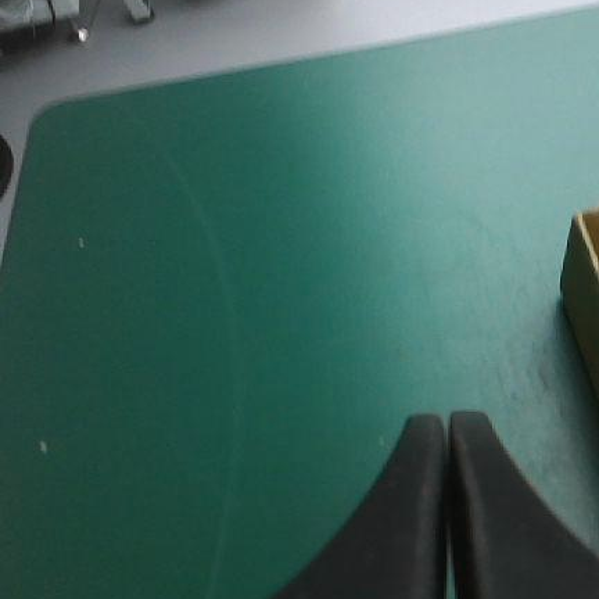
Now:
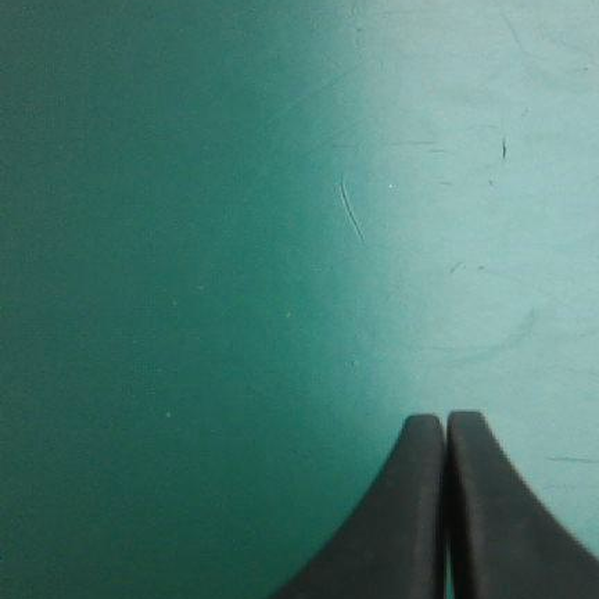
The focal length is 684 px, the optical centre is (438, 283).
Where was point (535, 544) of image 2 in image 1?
on the gripper
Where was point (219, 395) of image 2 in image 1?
out of view
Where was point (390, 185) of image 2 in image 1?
out of view
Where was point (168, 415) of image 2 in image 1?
out of view
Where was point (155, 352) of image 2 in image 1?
out of view
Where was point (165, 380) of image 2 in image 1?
out of view
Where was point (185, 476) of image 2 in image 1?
out of view
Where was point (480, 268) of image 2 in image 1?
out of view
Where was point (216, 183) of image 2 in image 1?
out of view
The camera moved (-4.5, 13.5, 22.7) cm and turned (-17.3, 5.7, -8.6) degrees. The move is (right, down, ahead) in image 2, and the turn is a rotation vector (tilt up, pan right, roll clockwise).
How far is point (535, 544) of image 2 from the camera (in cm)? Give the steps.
Match in image 1: it moves with the camera, so can't triangulate
Estimated depth: about 7.6 cm
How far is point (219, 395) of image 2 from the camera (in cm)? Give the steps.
Match in image 1: out of view, so can't triangulate
Estimated depth: about 19.2 cm
